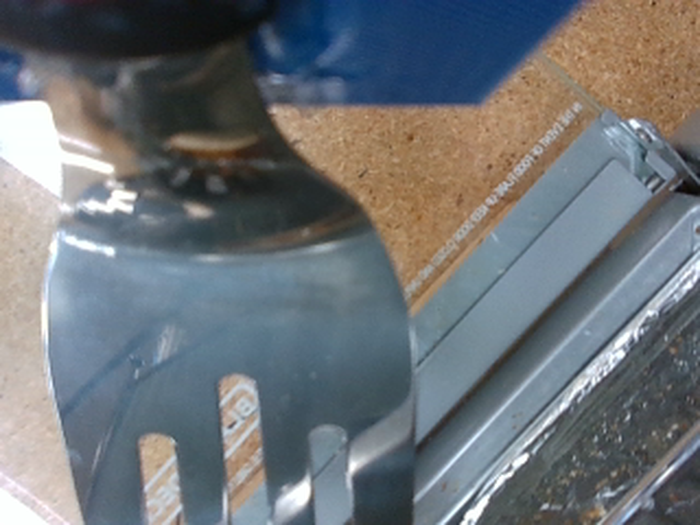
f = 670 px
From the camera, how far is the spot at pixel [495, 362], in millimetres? ~165 millimetres
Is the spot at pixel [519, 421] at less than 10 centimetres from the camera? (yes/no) no
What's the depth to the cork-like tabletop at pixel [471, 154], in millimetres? ~227 millimetres
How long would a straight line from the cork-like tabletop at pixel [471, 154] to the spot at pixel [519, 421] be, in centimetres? ~10.1 centimetres
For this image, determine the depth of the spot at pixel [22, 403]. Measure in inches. ~9.2 inches
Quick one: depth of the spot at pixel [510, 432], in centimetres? ~15.8 centimetres
